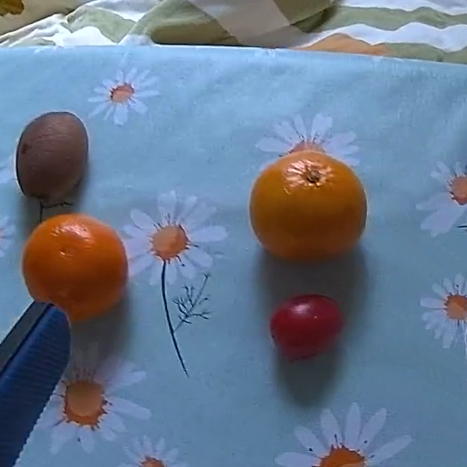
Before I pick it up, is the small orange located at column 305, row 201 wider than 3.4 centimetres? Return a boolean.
true

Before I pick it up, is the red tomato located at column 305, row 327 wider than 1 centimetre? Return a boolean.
true

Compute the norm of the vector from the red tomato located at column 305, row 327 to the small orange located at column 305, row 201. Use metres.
0.059 metres

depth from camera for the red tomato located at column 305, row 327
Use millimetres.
217 millimetres

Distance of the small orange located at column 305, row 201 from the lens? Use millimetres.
228 millimetres

